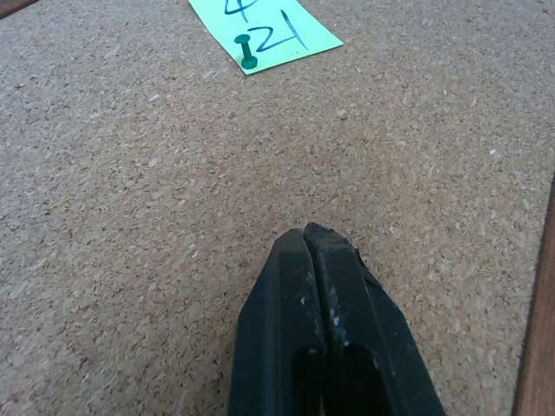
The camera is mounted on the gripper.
[INFO] camera depth of the spot at (x=474, y=45): 165 millimeters
[INFO] the green pin seen at (x=250, y=61) depth from viewpoint: 152 millimeters
[INFO] depth at the spot at (x=19, y=55): 160 millimeters
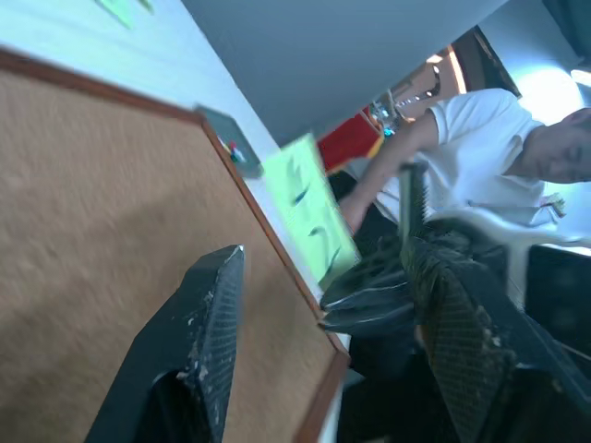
[INFO] camera depth of the spot at (x=99, y=225): 190 millimeters
[INFO] the spot at (x=314, y=391) depth from viewpoint: 282 millimeters
[INFO] depth at the white shirt seen at (x=471, y=157): 927 millimeters
